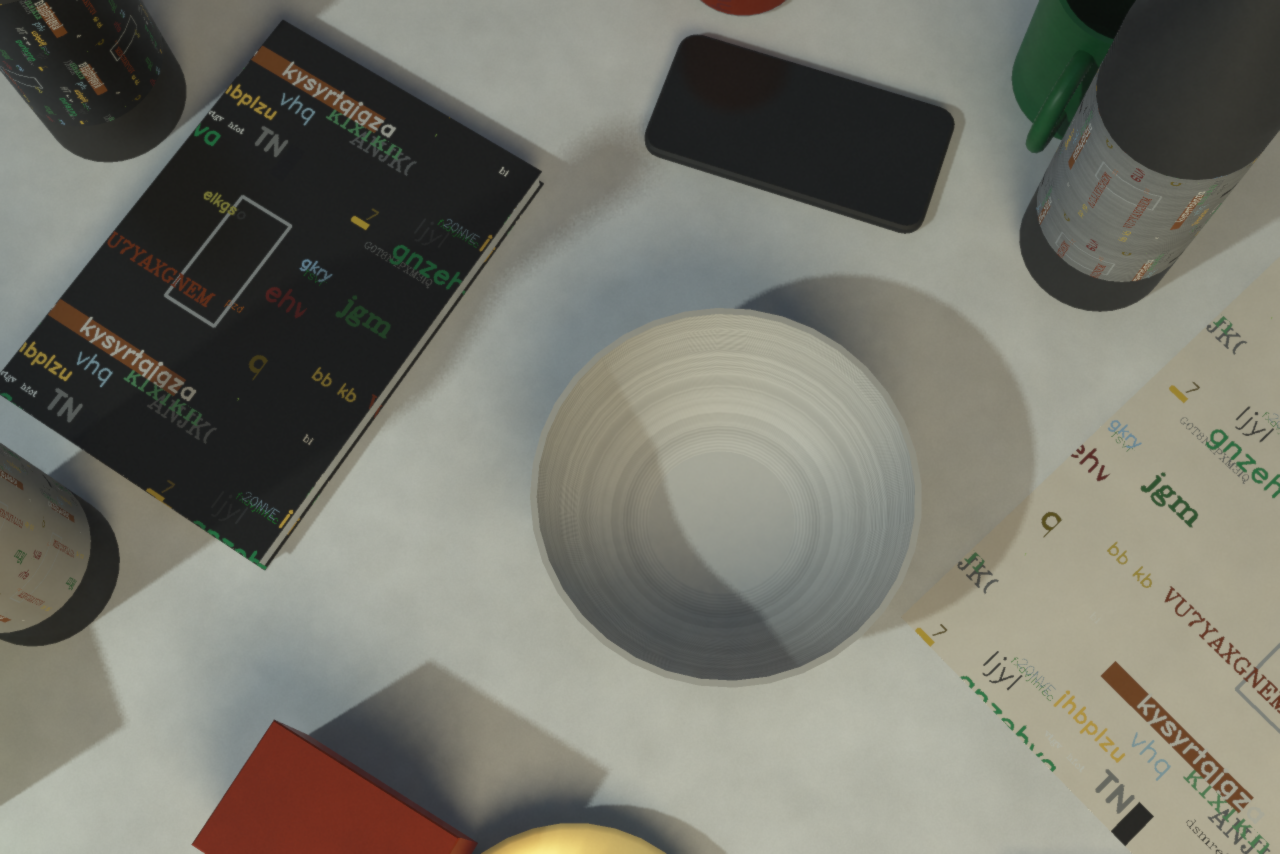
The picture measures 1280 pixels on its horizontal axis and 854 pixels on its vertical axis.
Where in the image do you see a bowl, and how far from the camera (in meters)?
(726, 497), 0.754 meters

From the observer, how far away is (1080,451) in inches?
29.97

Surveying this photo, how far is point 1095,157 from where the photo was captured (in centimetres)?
66.6

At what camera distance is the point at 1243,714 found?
2.372 feet

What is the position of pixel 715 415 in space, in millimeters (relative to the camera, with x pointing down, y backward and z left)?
(-6, -760, -37)

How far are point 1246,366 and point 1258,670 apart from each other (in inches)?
5.95

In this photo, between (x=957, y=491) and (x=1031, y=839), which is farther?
(x=957, y=491)

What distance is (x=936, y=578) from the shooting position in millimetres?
744

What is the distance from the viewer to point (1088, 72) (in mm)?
747

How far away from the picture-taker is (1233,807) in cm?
71.1

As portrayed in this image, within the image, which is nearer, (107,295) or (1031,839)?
(1031,839)

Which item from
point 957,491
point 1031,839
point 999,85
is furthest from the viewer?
point 999,85

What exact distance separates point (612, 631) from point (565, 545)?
0.047 m

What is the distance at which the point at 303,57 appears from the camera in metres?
0.816

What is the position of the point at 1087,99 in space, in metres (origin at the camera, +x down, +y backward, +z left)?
(-0.140, -0.666, -0.192)

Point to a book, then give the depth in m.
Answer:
[270, 291], 0.778 m

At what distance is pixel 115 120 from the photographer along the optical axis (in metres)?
0.781

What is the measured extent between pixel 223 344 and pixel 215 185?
0.286 feet

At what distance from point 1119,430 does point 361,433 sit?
374 mm
